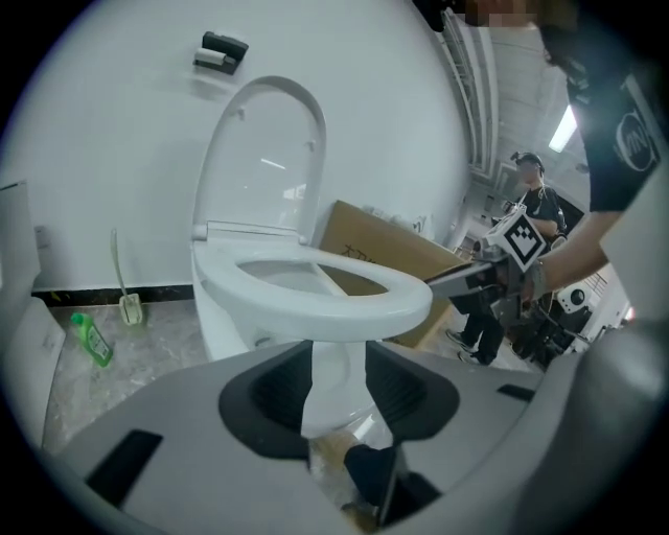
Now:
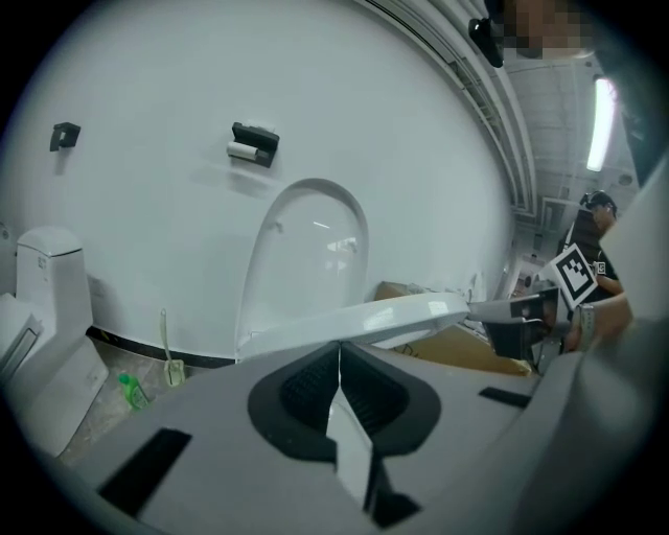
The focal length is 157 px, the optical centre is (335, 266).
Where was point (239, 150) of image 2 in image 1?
[208, 56]
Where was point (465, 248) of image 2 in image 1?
[418, 187]
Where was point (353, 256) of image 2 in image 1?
[310, 156]
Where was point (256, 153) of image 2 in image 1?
[224, 58]
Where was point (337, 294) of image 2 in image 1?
[294, 188]
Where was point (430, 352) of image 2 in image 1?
[382, 255]
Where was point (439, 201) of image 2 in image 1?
[397, 134]
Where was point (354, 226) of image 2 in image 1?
[314, 130]
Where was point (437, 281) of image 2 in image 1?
[389, 212]
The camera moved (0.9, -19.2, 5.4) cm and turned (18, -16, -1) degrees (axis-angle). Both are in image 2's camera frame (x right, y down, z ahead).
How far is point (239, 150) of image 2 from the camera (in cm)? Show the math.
Match in image 1: (208, 56)
Lens distortion: too large to triangulate
Depth ~ 39.8 cm
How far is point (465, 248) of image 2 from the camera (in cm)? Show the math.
Match in image 1: (418, 187)
Lens distortion: too large to triangulate
Depth ~ 129.2 cm
